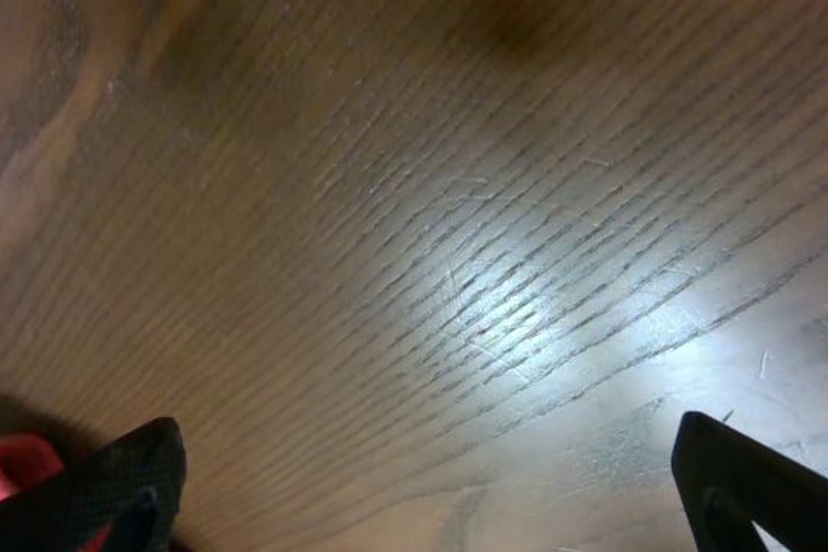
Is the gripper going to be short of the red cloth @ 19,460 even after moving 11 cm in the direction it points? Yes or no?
no
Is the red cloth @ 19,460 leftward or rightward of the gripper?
left
